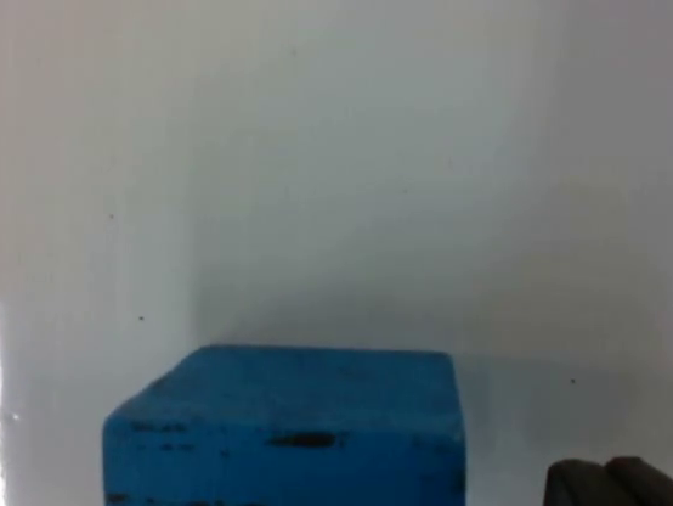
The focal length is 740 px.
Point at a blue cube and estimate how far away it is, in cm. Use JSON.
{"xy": [287, 468], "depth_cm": 10.3}
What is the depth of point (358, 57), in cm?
14.2
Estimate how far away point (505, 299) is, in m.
0.143
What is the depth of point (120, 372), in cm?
15.9
